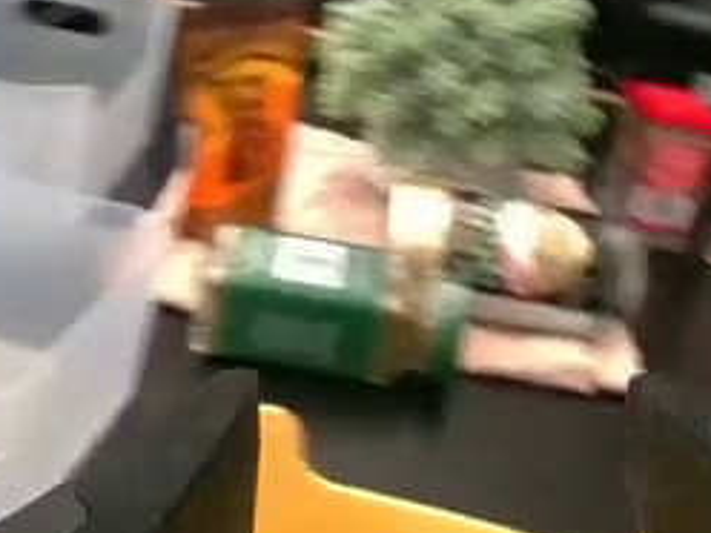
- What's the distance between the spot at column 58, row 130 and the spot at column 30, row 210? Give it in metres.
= 0.076
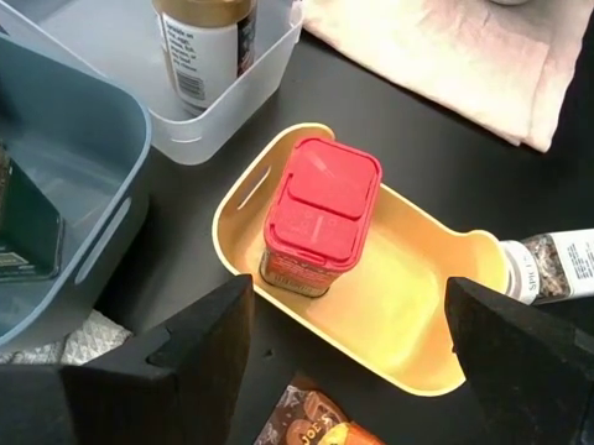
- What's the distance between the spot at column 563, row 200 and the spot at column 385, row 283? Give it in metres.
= 0.173
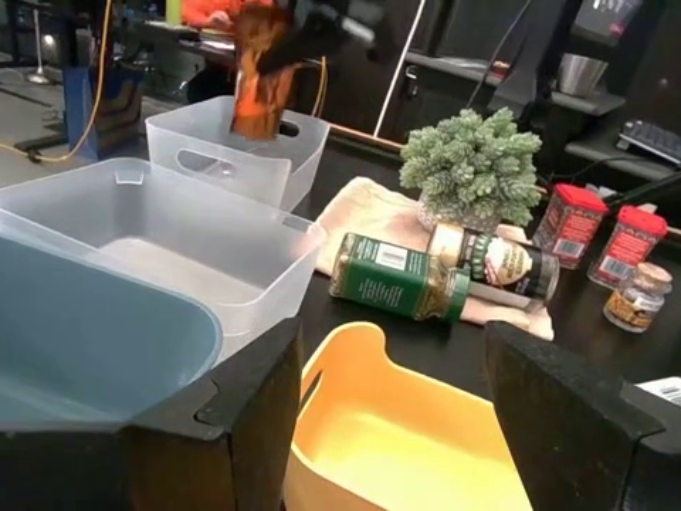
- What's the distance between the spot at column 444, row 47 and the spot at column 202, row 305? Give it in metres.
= 1.146
